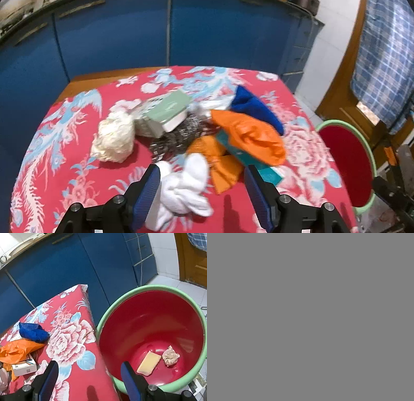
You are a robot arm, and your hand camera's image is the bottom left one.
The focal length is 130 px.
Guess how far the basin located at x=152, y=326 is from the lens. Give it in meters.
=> The camera is 0.378 m from the basin located at x=152, y=326.
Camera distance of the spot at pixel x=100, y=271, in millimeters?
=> Looks like 858 mm.
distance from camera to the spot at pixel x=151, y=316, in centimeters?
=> Depth: 34.9 cm.
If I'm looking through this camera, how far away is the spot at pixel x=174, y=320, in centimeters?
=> 31.2 cm, roughly.
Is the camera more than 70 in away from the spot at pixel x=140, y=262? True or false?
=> False
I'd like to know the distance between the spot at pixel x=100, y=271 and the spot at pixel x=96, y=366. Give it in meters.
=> Close to 0.788 m.
